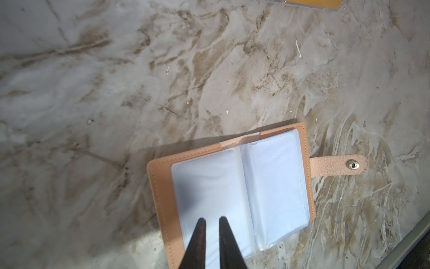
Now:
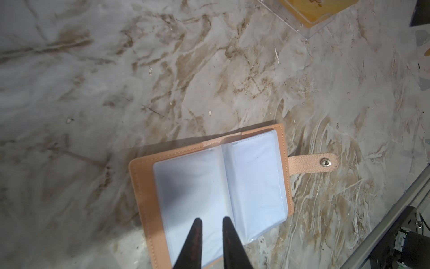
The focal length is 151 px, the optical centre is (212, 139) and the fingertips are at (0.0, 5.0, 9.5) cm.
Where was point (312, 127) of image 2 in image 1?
[336, 126]
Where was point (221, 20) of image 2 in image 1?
[239, 14]
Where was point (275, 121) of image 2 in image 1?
[295, 120]
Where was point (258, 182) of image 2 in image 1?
[278, 185]
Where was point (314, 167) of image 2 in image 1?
[339, 170]
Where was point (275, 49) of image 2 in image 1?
[296, 42]
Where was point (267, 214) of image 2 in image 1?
[286, 218]
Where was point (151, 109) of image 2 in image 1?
[168, 108]
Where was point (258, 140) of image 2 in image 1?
[278, 140]
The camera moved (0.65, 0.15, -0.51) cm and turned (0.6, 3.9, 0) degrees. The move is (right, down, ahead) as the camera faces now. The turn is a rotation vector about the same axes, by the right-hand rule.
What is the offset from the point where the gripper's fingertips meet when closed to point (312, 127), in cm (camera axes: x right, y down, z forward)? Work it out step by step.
Match in image 1: (336, 126)
Lens distortion: small
Corrected for the turn = (336, 126) rotated by (-0.6, -3.9, 0) degrees = (320, 128)
Shift in x = 320 - 312 = 8 px, too small to triangulate
Estimated depth ~ 20.2 cm
Right of the camera = (x - centre x) * depth / focal length = (312 - 212) * 20.2 / 151 = 13.4 cm
Down from the camera = (y - centre y) * depth / focal length = (127 - 139) * 20.2 / 151 = -1.6 cm
From the fingertips = (right, down, depth) - fingertips = (13.4, -1.6, 20.2) - (0.0, 5.0, 9.5) = (13.4, -6.6, 10.7) cm
Between the fingers? no
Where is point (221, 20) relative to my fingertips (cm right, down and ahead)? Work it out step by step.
Match in image 1: (239, 14)
Lens distortion: small
Corrected for the turn = (239, 14) rotated by (-0.6, -3.9, 0) degrees = (228, 18)
Shift in x = 228 - 221 = 7 px, too small to triangulate
Estimated depth ~ 14.6 cm
Right of the camera ~ 0.9 cm
Down from the camera ~ -10.8 cm
From the fingertips = (right, down, depth) - fingertips = (0.9, -10.8, 14.6) - (0.0, 5.0, 9.5) = (0.9, -15.8, 5.1) cm
Between the fingers? no
